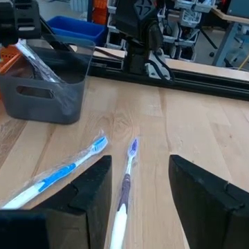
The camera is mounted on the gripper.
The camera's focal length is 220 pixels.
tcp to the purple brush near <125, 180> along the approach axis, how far approximately 16.0 centimeters
